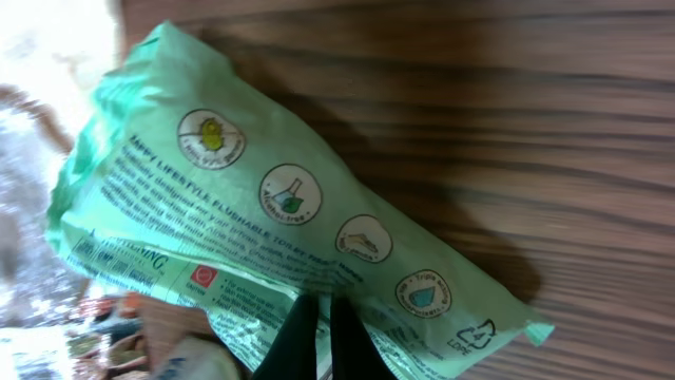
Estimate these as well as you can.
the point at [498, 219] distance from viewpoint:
0.092 m
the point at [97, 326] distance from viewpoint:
0.135 m
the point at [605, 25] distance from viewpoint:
0.070 m
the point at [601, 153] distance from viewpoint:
0.080 m
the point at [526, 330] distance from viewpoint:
0.097 m
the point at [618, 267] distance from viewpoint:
0.089 m
